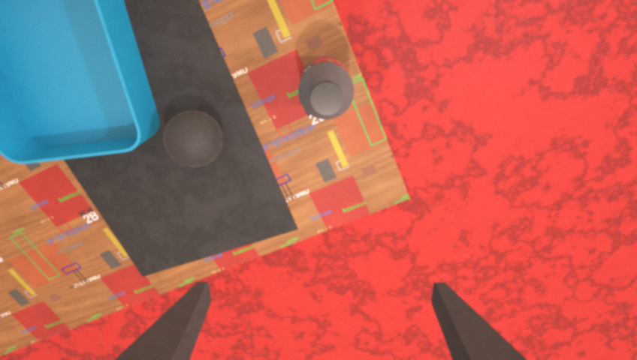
Find the depth of the bin seen at (70, 81).

0.435 meters

I'm trying to tell which is farther from the camera, the ball seen at (193, 139) or the bottle seen at (325, 88).

The ball

How far apart, point to point, are the bin seen at (70, 81) and the ball seen at (193, 139)?

0.177 meters

Looking at this photo, what's the depth of the point at (560, 130)?

1.103 meters

Compute the norm of the vector from the point at (17, 151) to the bottle seen at (325, 88).

0.383 meters

What's the camera depth reading for the point at (459, 210)?

1.212 meters

